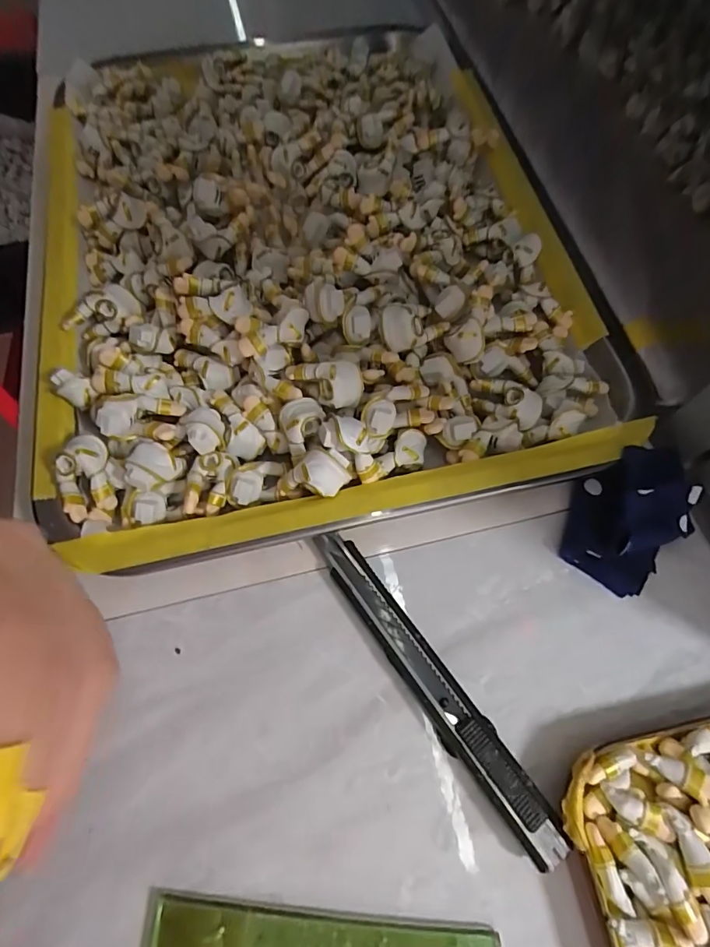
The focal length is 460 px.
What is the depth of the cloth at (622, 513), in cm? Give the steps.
Edge pixels: (676, 451), (574, 567)
True size parallel to the image plane ≈ 6.2 cm
Apparent size = √((676 − 574)² + (567 − 451)²) = 154 px
Distance from the camera = focal length × true size ÷ apparent size = 460 × 6.2 ÷ 154 = 18.5 cm
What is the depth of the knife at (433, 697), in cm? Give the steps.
Edge pixels: (315, 536), (563, 861)
True size parallel to the image plane ≈ 15.0 cm
Apparent size = √((563 − 315)² + (861 − 536)²) = 409 px
Distance from the camera = focal length × true size ÷ apparent size = 460 × 15.0 ÷ 409 = 16.9 cm
